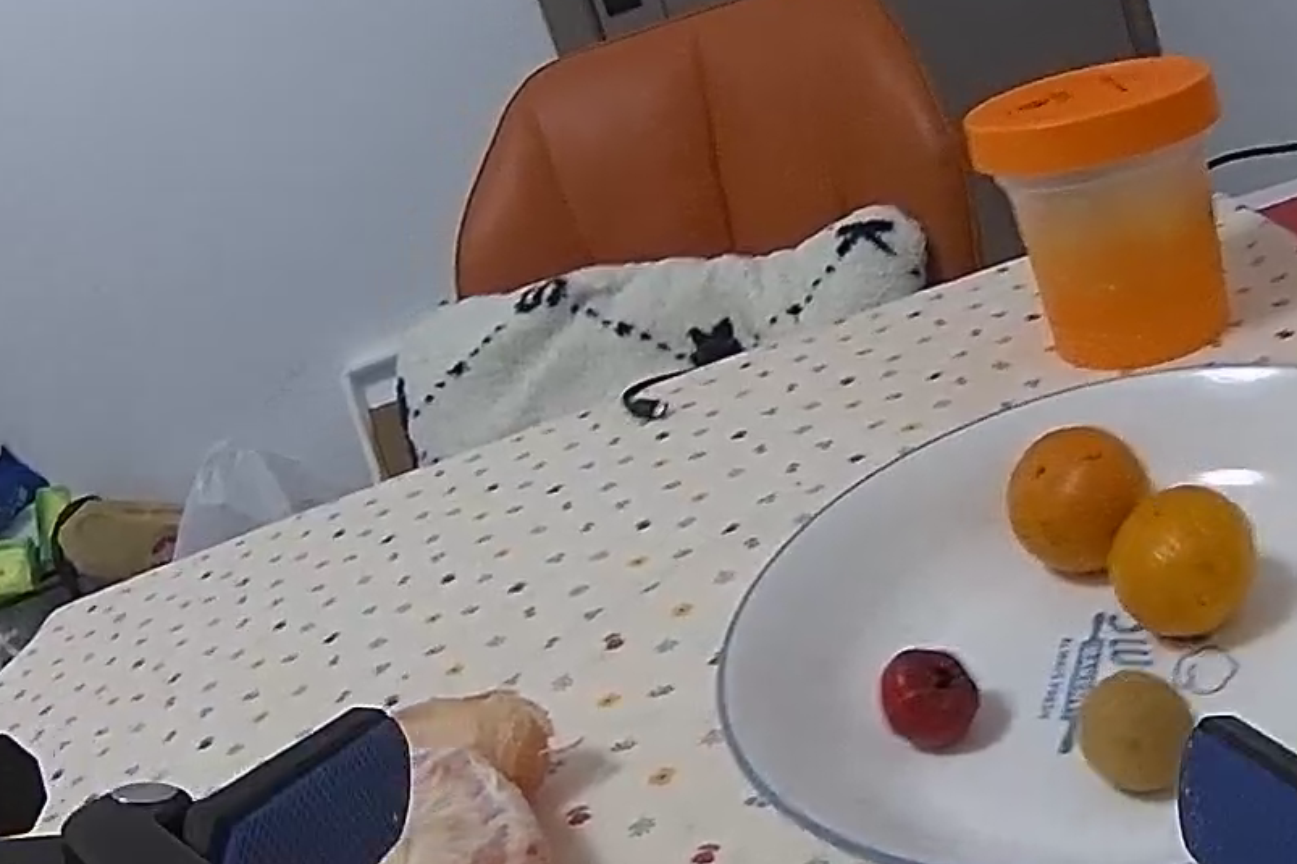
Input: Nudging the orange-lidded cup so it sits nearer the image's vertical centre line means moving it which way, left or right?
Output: left
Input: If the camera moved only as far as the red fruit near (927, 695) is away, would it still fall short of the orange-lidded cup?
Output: yes
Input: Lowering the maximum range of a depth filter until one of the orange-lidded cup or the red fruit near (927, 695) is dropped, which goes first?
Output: the orange-lidded cup
